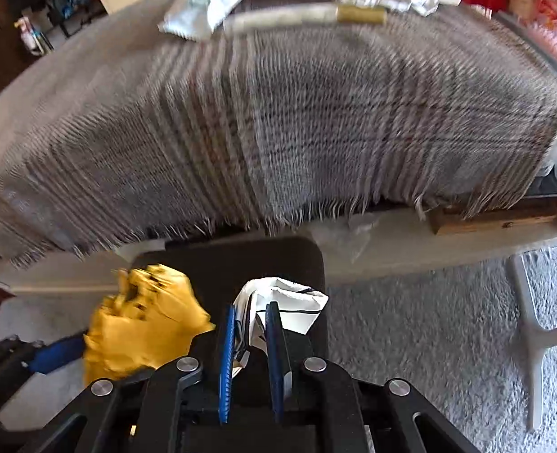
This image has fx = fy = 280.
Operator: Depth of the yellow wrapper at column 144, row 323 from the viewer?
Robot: About 0.136 m.
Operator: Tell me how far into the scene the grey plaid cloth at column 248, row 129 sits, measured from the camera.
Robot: About 0.141 m.
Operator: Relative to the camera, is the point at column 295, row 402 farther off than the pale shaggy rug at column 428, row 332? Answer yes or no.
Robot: No.
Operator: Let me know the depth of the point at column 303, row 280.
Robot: About 0.227 m.
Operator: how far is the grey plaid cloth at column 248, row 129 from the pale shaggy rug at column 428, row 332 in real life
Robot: About 0.426 m.
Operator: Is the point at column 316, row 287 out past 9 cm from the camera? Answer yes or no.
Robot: Yes.
